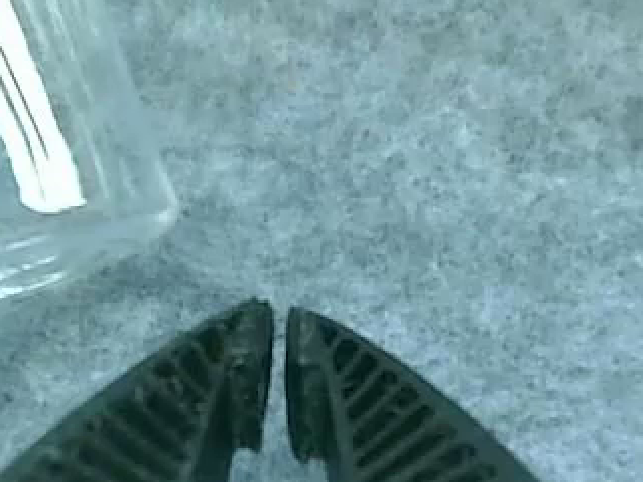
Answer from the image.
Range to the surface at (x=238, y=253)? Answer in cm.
about 13.9 centimetres
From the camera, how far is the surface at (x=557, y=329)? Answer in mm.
about 136 millimetres
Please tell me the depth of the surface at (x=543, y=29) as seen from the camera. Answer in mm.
about 138 millimetres
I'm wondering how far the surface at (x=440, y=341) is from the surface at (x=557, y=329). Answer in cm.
about 1.7 centimetres
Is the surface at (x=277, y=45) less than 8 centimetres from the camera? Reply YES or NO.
NO
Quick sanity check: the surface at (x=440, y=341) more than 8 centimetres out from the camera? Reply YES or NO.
YES
